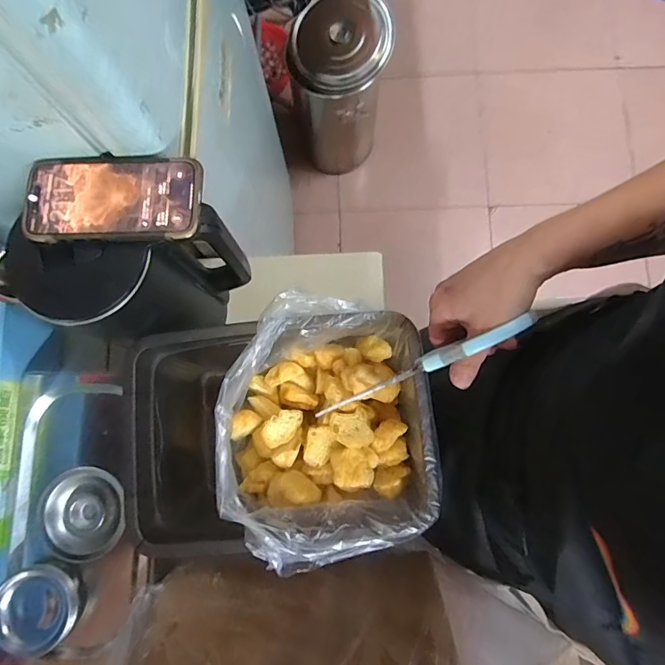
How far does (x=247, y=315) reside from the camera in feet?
2.114

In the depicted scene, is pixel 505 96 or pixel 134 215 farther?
pixel 505 96

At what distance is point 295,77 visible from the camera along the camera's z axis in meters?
1.135

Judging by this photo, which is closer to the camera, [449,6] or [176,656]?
[176,656]

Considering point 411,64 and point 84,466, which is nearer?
point 84,466

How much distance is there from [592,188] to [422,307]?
0.679 meters

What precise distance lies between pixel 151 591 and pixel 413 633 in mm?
278

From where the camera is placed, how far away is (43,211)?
38.6cm

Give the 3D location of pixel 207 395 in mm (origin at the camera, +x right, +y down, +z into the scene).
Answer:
(-174, 88, 610)

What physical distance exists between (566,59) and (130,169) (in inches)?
68.73

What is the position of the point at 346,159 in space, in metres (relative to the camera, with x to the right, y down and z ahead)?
(0.044, -0.532, 1.348)

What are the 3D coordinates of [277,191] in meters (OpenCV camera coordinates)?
(-0.174, -0.452, 1.400)

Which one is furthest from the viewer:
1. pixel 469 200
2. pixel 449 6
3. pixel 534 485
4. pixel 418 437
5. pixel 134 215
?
pixel 449 6

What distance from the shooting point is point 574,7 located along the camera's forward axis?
1.574m

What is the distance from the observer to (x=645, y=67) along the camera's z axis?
1483mm

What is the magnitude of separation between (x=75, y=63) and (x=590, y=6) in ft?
6.406

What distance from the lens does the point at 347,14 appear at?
1.096m

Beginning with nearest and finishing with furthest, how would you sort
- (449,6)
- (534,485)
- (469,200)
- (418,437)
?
(534,485) → (418,437) → (469,200) → (449,6)

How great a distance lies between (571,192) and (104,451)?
1550mm

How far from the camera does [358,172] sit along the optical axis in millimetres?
1449

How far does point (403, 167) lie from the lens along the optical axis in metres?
1.460

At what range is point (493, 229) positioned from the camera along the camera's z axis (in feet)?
4.879

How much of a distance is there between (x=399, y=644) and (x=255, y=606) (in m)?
0.145
